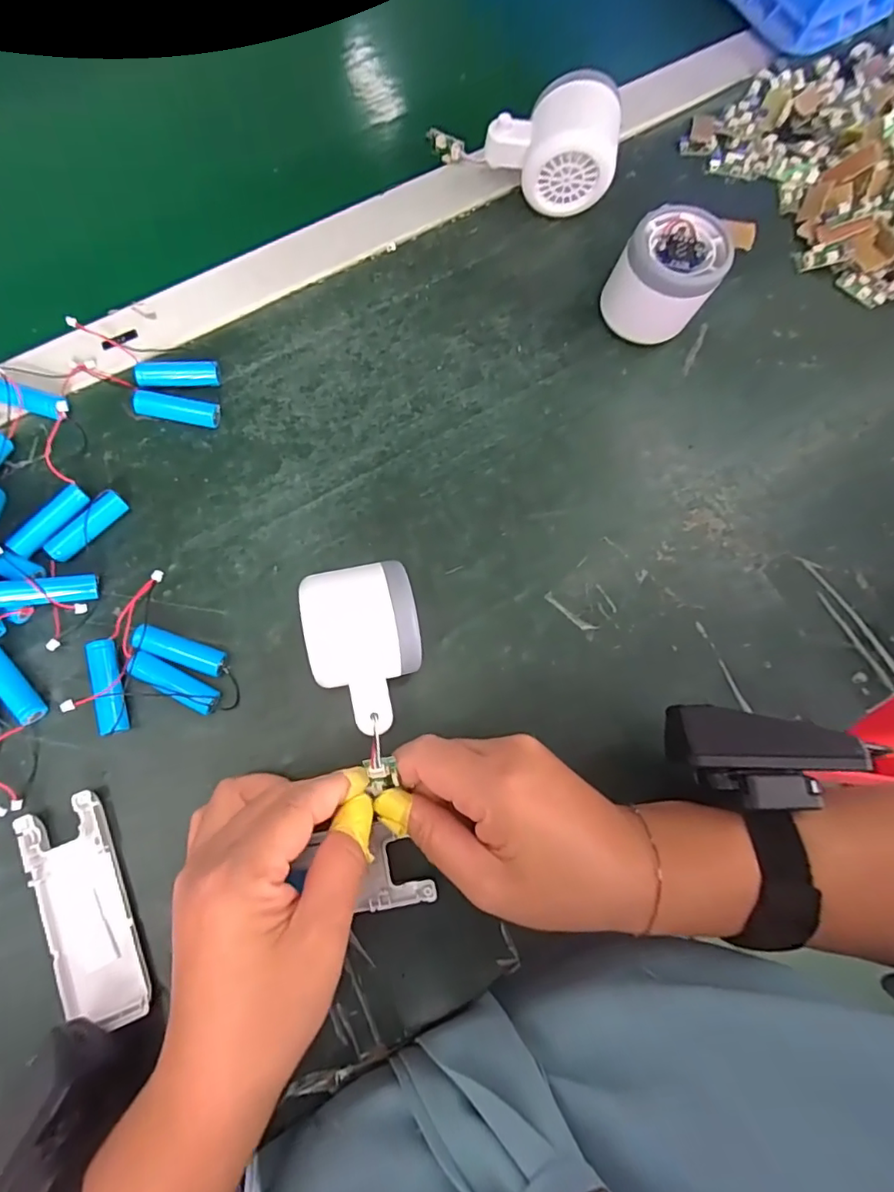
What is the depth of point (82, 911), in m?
0.261
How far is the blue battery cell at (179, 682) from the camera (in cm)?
29.3
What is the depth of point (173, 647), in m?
0.293
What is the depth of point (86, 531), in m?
0.305
